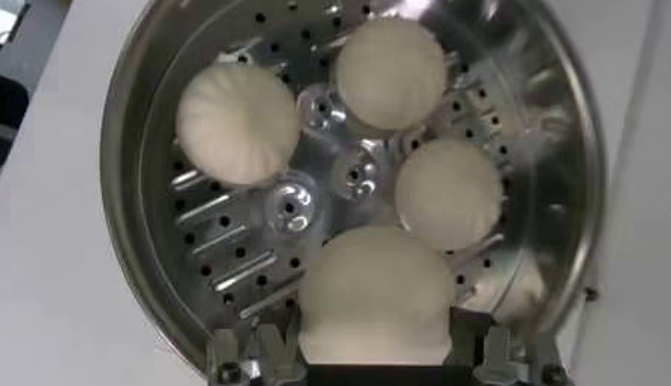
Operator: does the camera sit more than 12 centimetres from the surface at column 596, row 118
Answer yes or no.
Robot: yes
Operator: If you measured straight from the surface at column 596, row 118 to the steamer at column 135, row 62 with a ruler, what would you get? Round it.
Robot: 27 centimetres
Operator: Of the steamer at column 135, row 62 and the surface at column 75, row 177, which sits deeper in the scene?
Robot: the surface at column 75, row 177
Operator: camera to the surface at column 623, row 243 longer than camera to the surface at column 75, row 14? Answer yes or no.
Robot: yes
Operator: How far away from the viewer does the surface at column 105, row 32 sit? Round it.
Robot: 46 centimetres
